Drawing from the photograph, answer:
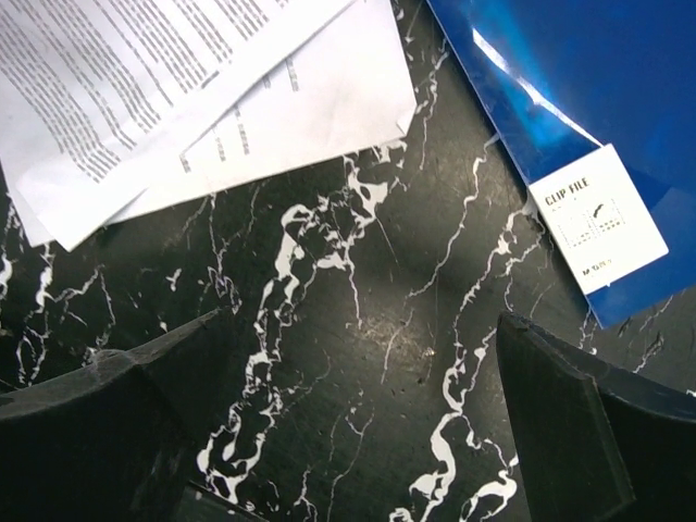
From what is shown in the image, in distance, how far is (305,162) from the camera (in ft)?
1.022

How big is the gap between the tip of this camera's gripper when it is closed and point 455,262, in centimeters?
16.1

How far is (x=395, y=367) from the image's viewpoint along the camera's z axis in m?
0.308

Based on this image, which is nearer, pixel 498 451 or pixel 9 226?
pixel 498 451

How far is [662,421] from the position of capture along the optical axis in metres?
0.059

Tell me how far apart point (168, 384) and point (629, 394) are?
0.093 meters

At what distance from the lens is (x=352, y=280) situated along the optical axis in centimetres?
31.0

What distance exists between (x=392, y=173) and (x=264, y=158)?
0.280 ft

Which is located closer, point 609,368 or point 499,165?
point 609,368

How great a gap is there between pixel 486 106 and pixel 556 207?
71mm

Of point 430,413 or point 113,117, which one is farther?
point 113,117

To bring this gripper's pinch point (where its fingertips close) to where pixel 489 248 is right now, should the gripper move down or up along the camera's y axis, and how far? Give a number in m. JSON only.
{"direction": "up", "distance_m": 0.027}

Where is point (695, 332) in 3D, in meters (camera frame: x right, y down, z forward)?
(0.211, 0.043, 0.267)

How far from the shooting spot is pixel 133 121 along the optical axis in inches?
12.83

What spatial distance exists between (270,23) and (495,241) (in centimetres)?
20.0

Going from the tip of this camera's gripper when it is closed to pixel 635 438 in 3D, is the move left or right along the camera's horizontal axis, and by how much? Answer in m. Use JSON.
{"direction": "right", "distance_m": 0.038}

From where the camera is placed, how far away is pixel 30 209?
358 mm

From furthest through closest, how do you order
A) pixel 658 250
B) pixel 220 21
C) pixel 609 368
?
pixel 220 21
pixel 658 250
pixel 609 368

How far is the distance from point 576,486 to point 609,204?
214mm

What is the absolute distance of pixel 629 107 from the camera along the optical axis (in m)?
0.263

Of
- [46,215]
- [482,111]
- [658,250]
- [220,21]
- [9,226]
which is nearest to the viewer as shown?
[658,250]

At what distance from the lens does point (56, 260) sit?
357 mm

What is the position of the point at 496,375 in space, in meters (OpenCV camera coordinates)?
(0.096, 0.074, 0.295)

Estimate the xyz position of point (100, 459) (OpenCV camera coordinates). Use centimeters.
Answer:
(-4.2, 3.4, 8.2)

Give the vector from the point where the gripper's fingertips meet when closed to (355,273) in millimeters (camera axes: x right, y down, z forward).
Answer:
(1, -11, 161)

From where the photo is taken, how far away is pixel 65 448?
0.242ft

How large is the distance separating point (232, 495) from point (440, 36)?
341mm
